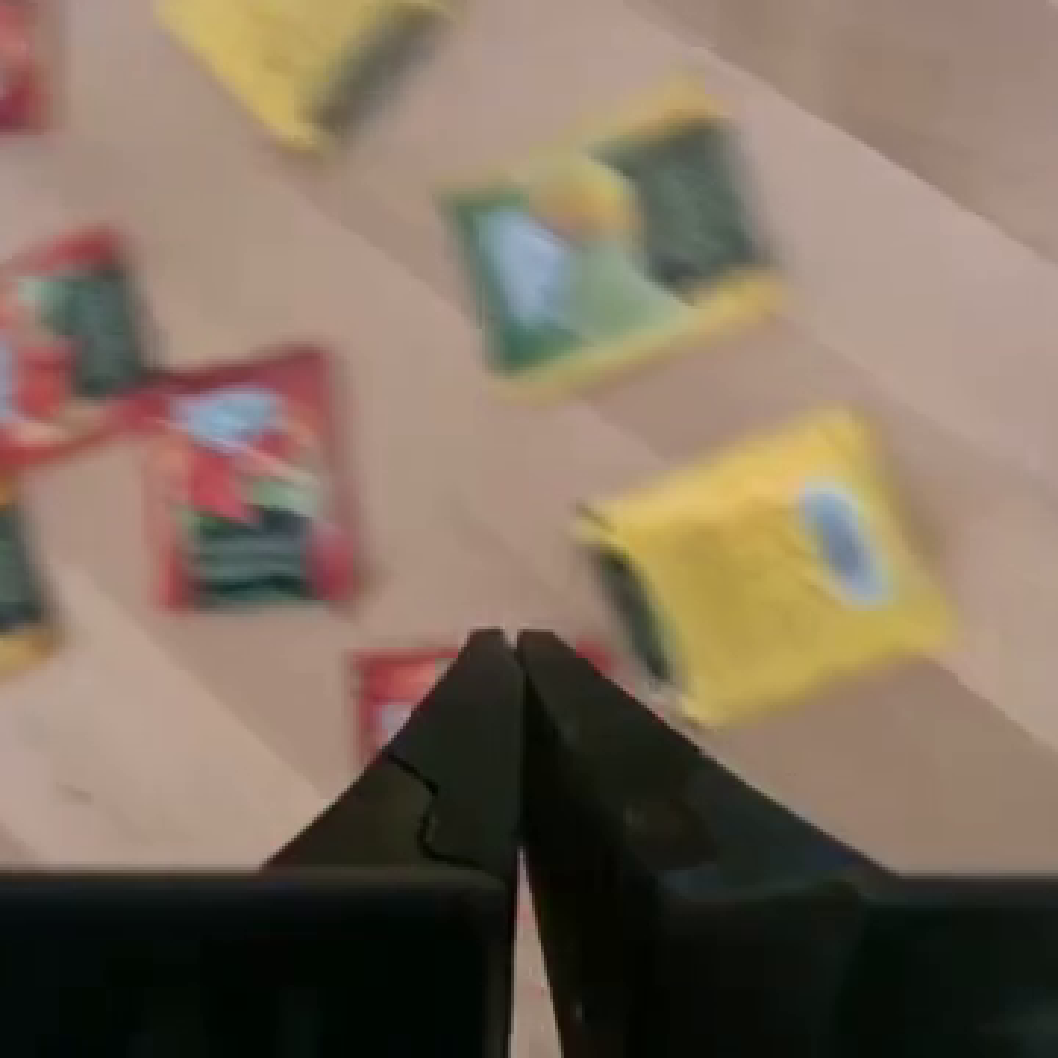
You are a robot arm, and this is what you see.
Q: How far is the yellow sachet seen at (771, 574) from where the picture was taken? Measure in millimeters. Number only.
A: 247
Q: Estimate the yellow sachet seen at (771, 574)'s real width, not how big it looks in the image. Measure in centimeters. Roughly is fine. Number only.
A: 8
